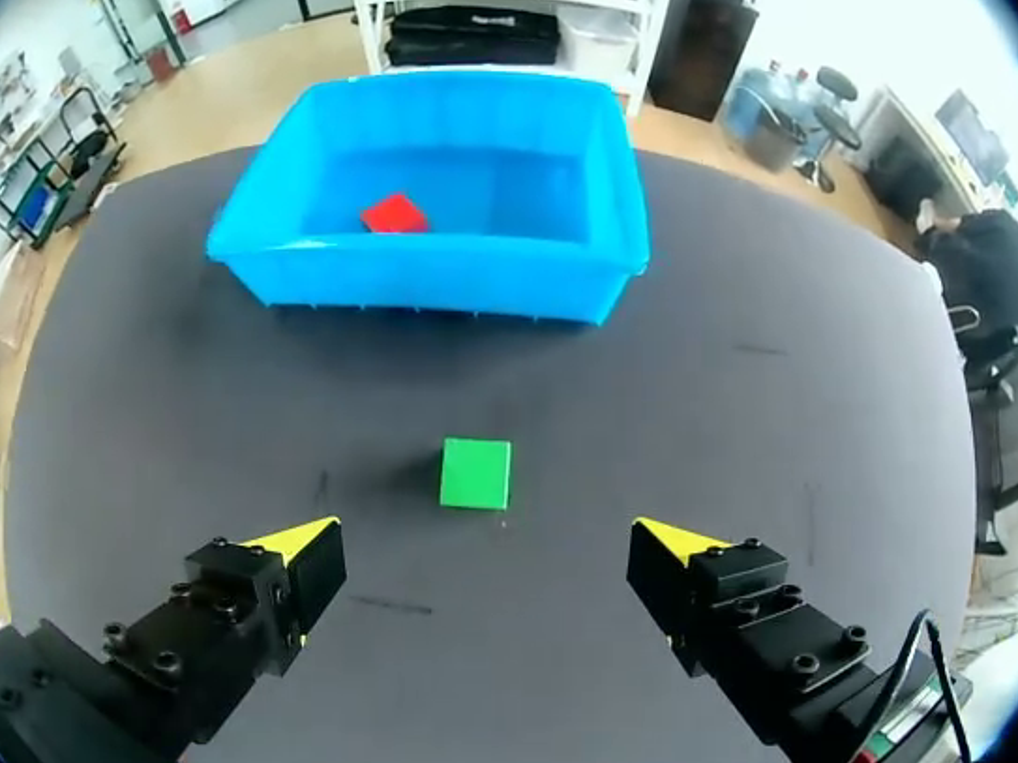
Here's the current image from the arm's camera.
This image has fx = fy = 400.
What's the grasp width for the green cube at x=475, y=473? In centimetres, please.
Around 3.1 centimetres.
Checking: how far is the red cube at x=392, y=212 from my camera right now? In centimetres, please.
Around 21.3 centimetres.
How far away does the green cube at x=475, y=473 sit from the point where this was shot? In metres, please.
Around 0.172 metres.
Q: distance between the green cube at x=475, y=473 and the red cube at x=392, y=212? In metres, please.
Around 0.156 metres.
